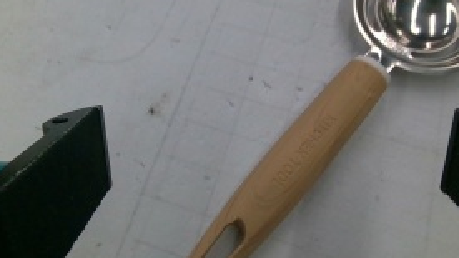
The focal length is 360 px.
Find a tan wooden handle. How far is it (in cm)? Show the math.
Pixel: (320, 152)
Opposite edges: (267, 155), (308, 190)
Apparent size = √((308 − 267)² + (190 − 155)²) = 54 px
Physical size ≈ 2.3 cm
Depth = focal length × physical size ÷ apparent size = 360 × 2.3 ÷ 54 = 15.3 cm
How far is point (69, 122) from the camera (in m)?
0.081
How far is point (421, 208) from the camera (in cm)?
15.9
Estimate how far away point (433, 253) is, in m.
0.151
